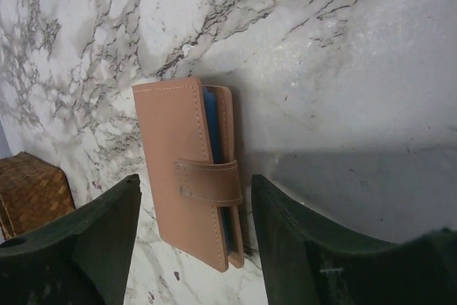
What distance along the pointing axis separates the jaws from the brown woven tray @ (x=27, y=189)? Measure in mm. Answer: 131 mm in the pointing direction.
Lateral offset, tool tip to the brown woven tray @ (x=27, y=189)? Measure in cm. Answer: 22.8 cm left to line up with the brown woven tray @ (x=27, y=189).
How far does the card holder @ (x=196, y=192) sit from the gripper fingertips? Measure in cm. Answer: The gap is 1.5 cm.
